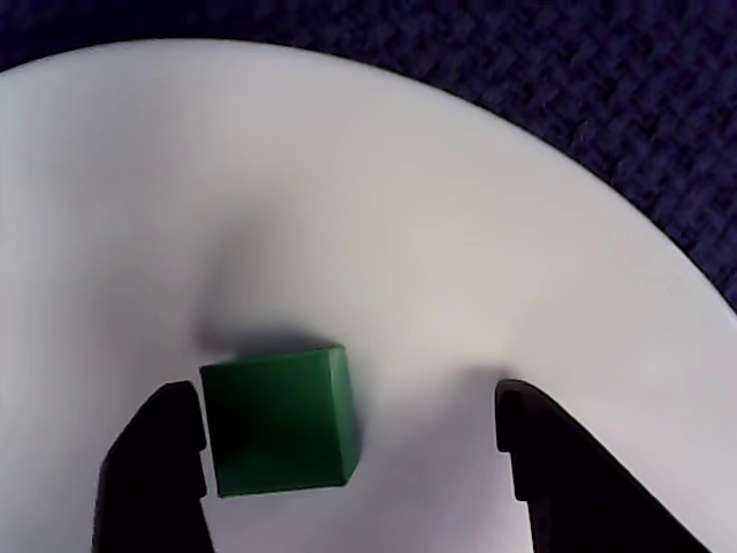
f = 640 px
the white plate near x=380, y=207 depth (millimetres) = 103
depth at the point at x=427, y=476 (millimetres) = 112
lens-to-point at x=563, y=381 distance (millimetres) = 107
estimated depth of the point at x=83, y=150 (millimetres) = 99
